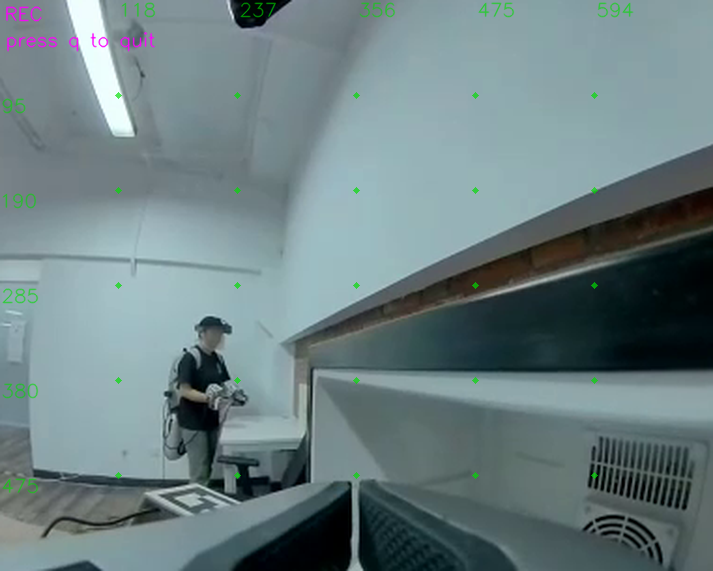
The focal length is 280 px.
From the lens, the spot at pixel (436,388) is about 8.4 centimetres away.
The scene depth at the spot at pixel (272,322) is 270.4 centimetres.
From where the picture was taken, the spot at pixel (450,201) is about 55.7 centimetres away.
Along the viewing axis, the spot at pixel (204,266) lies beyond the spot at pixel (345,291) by 153.5 centimetres.
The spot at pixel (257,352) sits 256.9 centimetres from the camera.
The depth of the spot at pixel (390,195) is 80.9 centimetres.
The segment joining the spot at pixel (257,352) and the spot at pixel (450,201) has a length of 244.7 centimetres.
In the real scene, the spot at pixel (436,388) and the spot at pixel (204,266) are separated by 292.8 centimetres, point to point.
